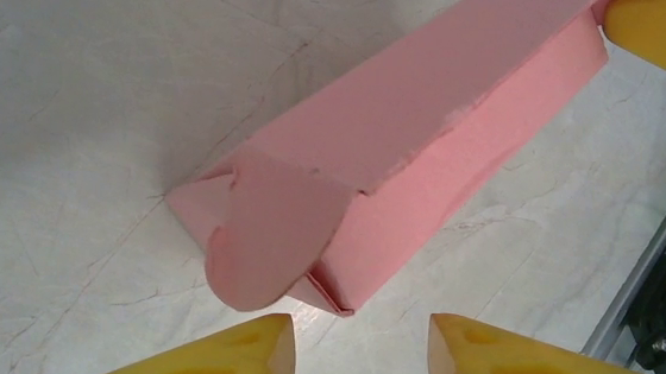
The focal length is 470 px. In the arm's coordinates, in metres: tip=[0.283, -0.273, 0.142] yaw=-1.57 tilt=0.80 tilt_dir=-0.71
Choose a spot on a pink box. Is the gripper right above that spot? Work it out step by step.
Pink box: at (320, 205)
Going straight down, the gripper lands at: (197, 278)
Error right in the image ≈ -0.009 m (measured parallel to the ground, though from here the point appears right of the landing spot)
Error up in the image ≈ 0.026 m
Image right, in the arm's axes = (cos(yaw), sin(yaw)) = (cos(-1.57), sin(-1.57)) = (0.001, -1.000)
Image up, in the arm's axes = (-sin(yaw), cos(yaw)) = (1.000, 0.001)
Move = error right × image right + error up × image up = -0.009 × (0.001, -1.000) + 0.026 × (1.000, 0.001) = (0.026, 0.009) m
New position = tip + move = (0.283, -0.273) + (0.026, 0.009) = (0.309, -0.264) m
Distance to move = √(0.026² + 0.009²) = 0.028 m
Lined up (within 0.02 m)? 0.028 ≥ 0.02, so no
